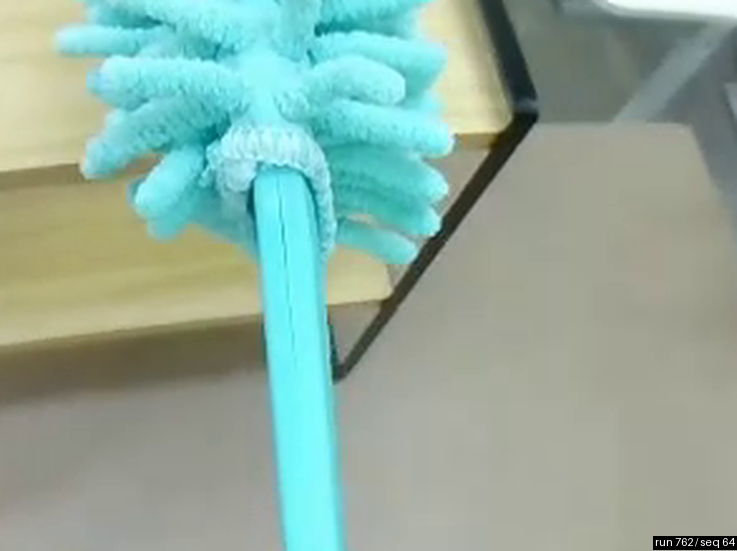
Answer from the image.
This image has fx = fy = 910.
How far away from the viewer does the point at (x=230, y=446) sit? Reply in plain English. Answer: It's roughly 24.7 in from the lens.
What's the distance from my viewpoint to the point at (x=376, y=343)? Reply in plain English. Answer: That's 27.1 in.
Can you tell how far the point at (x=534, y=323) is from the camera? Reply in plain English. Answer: The depth is 28.9 in.
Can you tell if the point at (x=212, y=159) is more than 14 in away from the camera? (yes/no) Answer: no
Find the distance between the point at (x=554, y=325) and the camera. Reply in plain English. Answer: It's roughly 29.0 in from the lens.
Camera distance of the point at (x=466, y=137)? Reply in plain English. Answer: Maybe 14.0 in.
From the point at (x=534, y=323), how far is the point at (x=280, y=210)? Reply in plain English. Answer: About 24.2 in, straight-line.
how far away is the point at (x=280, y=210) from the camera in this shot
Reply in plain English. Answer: The camera is 5.5 in from the point at (x=280, y=210).
